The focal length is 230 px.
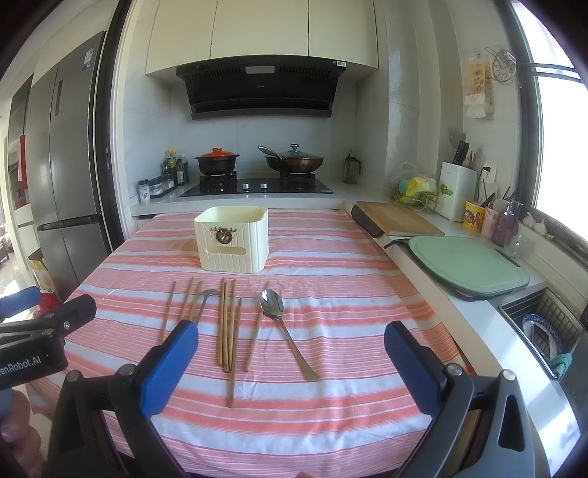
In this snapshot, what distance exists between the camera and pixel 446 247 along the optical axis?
0.51 metres

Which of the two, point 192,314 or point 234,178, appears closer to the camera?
point 192,314

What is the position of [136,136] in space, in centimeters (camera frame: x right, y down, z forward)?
(-78.6, -60.6, 84.3)

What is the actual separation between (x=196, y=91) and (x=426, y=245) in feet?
4.52

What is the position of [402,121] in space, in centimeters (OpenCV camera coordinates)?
(55.8, -66.1, 87.7)

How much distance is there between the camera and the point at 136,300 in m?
0.40

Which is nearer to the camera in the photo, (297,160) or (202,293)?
(202,293)

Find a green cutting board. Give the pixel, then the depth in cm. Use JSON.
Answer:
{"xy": [467, 265], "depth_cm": 42.6}

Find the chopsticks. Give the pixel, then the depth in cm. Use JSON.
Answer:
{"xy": [228, 324], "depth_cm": 37.3}

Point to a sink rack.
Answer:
(544,331)

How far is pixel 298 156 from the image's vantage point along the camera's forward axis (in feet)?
3.50

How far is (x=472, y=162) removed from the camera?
684mm

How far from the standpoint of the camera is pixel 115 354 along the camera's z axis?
26.9cm

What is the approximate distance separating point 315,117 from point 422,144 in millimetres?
725

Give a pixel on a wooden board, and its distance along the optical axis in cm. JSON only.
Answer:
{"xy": [399, 221], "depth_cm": 66.0}

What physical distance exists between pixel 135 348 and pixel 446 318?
0.56 m

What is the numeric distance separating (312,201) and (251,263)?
0.55 metres

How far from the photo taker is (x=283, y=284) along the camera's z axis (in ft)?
1.59

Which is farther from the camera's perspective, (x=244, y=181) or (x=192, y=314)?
(x=244, y=181)

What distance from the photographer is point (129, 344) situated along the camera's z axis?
0.30m

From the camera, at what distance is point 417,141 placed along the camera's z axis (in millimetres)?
924
